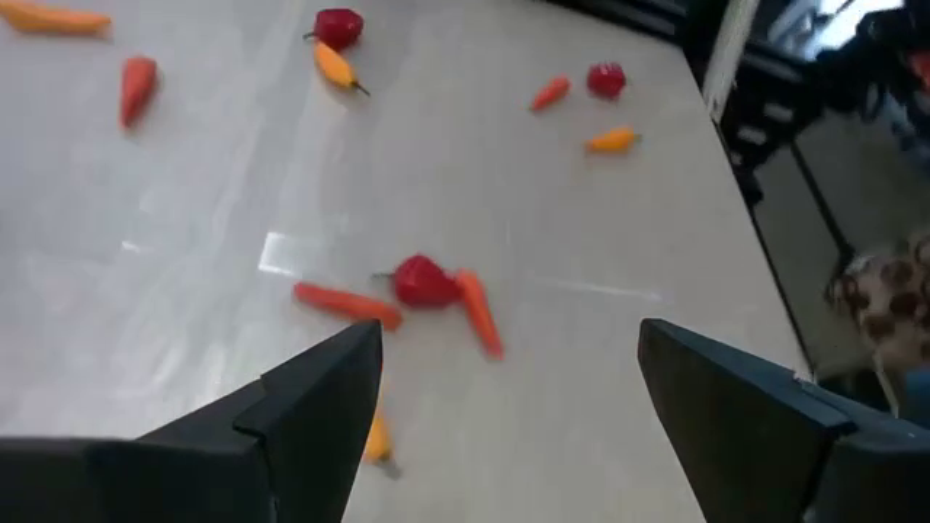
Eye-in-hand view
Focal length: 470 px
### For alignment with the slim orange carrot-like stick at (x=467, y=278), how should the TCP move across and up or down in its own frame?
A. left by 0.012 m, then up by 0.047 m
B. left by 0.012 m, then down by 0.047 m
B

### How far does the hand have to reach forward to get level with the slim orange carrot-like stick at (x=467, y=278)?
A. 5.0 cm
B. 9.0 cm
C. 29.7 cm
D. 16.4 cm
D

